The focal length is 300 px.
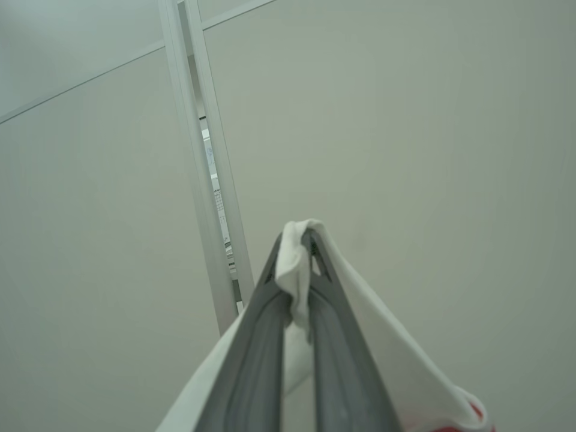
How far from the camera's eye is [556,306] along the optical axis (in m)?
0.431

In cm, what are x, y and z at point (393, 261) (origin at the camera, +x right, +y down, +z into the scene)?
(17.6, 7.6, 49.5)

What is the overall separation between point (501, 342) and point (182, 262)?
557mm

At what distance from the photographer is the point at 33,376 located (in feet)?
2.081

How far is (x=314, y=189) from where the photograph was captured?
0.527 m

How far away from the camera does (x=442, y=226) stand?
484mm

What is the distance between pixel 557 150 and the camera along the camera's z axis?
1.484 ft

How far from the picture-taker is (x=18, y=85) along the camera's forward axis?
0.670m

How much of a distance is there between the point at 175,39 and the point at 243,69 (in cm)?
15.3

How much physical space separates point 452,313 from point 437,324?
29 millimetres

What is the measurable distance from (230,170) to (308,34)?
0.949 ft

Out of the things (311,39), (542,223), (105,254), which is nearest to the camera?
(542,223)

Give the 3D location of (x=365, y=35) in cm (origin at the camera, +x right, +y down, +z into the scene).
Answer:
(13.8, -32.2, 52.4)

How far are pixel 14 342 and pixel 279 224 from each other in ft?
2.227

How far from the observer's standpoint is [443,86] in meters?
0.490

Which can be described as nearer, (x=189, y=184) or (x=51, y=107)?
(x=189, y=184)

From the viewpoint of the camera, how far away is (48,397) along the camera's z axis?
0.622 meters

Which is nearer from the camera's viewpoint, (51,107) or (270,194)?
(270,194)

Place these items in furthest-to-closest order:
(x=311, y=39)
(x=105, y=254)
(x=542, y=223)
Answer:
(x=105, y=254)
(x=311, y=39)
(x=542, y=223)

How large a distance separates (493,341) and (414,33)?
51.9 centimetres

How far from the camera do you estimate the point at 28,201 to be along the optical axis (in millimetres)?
663

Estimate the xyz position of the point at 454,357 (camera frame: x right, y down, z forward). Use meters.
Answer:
(0.257, 0.219, 0.452)

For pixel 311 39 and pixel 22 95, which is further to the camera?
pixel 22 95
